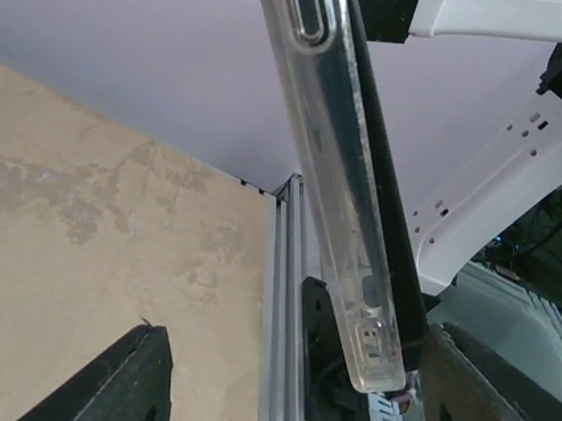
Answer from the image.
The camera is separated from the surface at (492, 207) by 0.42 meters.
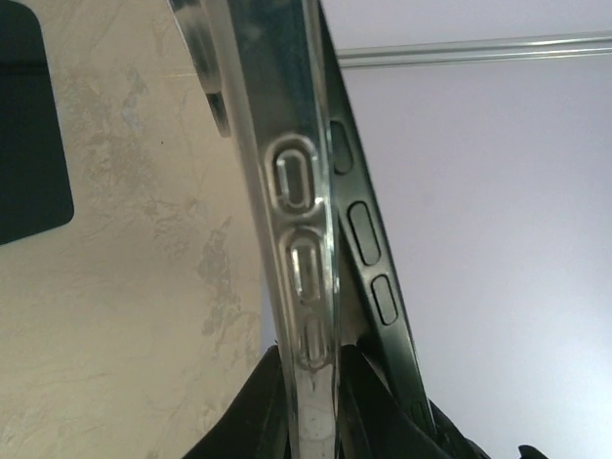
The camera is separated from the surface at (26, 162) by 0.25 meters.
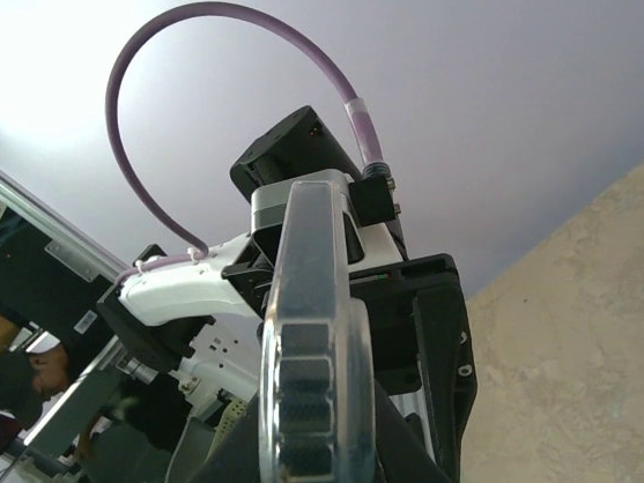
The camera is separated from the surface at (96, 135) by 0.76 meters.
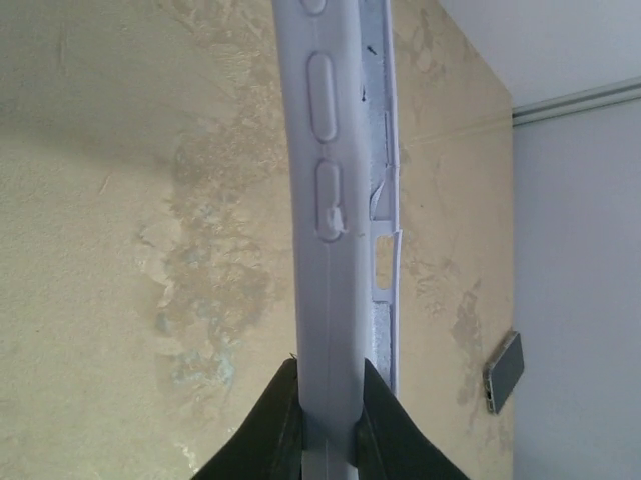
The camera is separated from the surface at (450, 18) by 0.52 meters.
